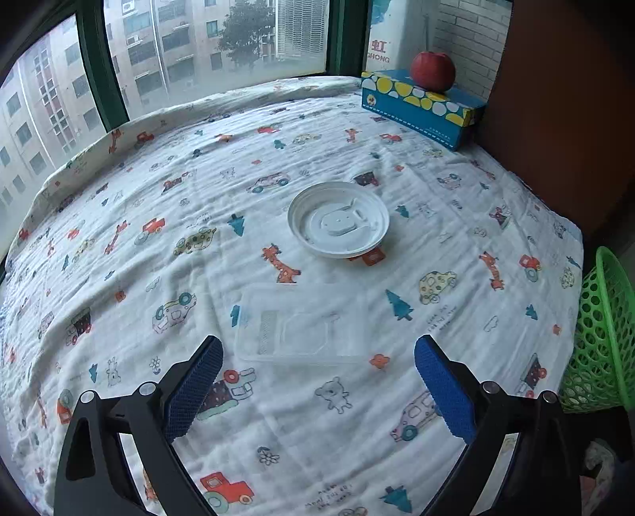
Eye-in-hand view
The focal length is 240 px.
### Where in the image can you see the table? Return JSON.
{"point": [119, 246]}

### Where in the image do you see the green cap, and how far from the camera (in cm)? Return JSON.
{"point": null, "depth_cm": null}

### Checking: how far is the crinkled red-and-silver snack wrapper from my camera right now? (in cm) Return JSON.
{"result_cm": null}

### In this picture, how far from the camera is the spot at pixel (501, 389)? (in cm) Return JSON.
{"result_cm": 6.2}

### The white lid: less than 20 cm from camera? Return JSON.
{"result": false}

